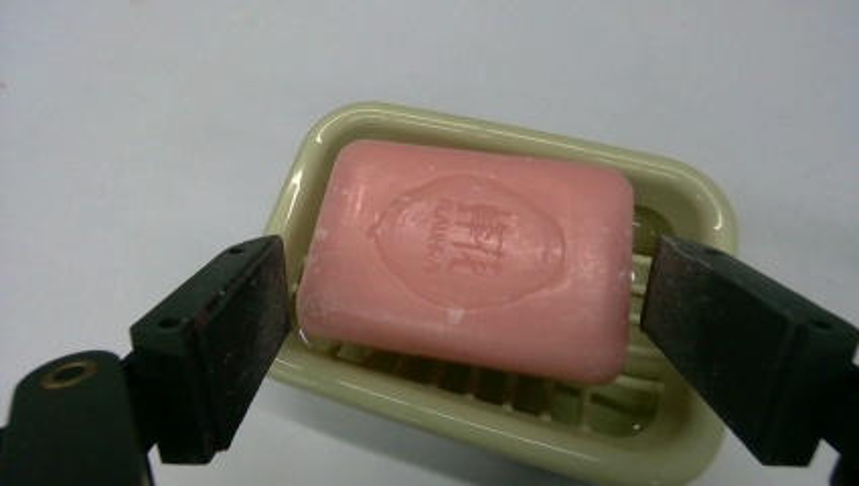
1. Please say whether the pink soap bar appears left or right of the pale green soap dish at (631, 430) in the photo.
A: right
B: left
B
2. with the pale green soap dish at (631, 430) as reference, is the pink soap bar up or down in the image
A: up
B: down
A
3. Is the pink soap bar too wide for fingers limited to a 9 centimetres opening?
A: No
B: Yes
A
